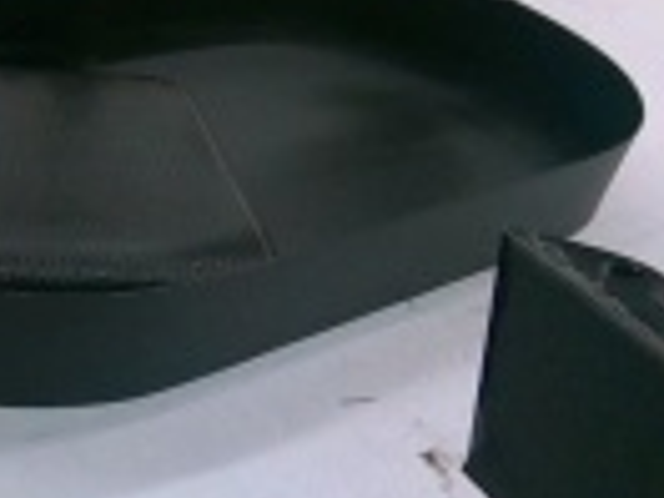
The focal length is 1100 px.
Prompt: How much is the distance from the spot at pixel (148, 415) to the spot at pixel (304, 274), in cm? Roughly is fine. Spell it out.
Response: five centimetres

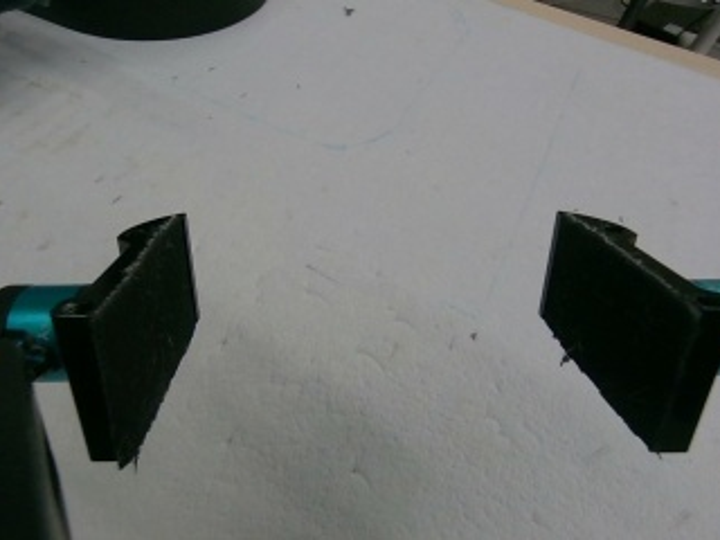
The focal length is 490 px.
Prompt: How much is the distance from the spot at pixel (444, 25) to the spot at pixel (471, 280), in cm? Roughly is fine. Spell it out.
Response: twenty centimetres

